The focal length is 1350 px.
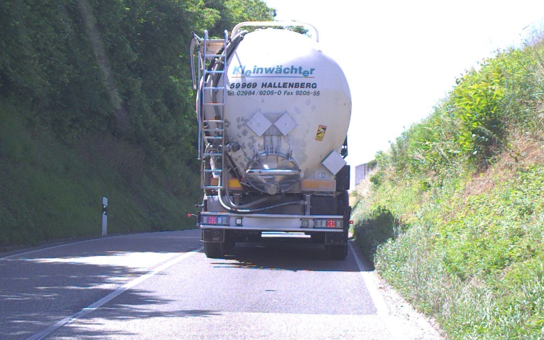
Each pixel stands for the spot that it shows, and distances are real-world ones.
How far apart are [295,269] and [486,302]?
31.8 ft

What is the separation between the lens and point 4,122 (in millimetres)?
33141

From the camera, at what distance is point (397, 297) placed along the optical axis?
16.3m

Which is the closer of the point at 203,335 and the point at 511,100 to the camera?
the point at 203,335

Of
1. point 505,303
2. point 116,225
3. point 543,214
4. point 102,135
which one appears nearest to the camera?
point 505,303

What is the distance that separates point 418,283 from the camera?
14976 mm

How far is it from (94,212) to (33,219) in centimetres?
757

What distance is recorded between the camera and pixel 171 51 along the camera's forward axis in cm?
5121

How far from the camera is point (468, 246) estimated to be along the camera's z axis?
13699 mm

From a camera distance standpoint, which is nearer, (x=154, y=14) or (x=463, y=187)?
(x=463, y=187)

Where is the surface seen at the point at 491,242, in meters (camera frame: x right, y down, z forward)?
(2.14, 0.70, 13.17)

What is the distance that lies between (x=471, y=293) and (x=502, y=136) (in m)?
7.43

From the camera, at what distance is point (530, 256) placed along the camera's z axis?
11991 millimetres

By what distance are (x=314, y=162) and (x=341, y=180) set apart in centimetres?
70

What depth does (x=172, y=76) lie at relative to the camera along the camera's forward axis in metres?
58.0

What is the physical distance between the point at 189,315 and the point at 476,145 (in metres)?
7.58

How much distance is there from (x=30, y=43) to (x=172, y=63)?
966 inches

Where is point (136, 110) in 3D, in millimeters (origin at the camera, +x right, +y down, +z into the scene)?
(-5361, -2314, 53586)

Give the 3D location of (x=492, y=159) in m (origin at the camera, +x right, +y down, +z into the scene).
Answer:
(3.25, -0.16, 19.95)

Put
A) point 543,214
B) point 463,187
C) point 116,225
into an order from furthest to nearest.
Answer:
point 116,225 → point 463,187 → point 543,214

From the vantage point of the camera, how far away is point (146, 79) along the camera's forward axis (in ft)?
164

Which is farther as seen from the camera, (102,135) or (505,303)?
(102,135)

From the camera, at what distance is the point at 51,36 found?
38.8m
